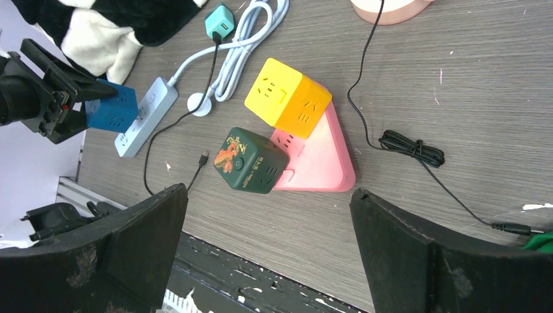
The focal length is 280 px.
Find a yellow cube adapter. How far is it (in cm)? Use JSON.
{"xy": [287, 99], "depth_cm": 27.4}
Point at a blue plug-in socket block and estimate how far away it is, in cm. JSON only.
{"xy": [112, 112], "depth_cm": 43.9}
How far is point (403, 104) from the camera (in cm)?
30.7
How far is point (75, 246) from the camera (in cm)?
7.1
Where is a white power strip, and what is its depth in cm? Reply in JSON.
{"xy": [158, 100], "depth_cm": 48.8}
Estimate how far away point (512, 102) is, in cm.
25.8
